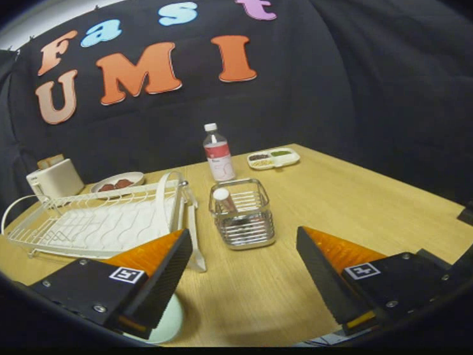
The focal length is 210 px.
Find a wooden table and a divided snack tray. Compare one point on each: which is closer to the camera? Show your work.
Wooden table: pixel (364, 210), depth ≈ 29.6 cm
Divided snack tray: pixel (273, 159), depth ≈ 62.6 cm
Depths: 29.6 < 62.6
Closer: wooden table
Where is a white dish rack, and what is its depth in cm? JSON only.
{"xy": [97, 222], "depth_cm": 38.5}
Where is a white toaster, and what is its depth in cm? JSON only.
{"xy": [55, 179], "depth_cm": 50.4}
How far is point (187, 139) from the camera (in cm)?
80.7
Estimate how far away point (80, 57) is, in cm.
62.5
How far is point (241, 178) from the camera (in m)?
0.555
